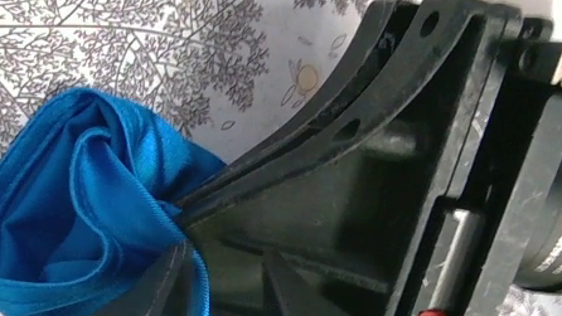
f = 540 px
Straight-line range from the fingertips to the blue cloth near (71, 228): 43 mm.
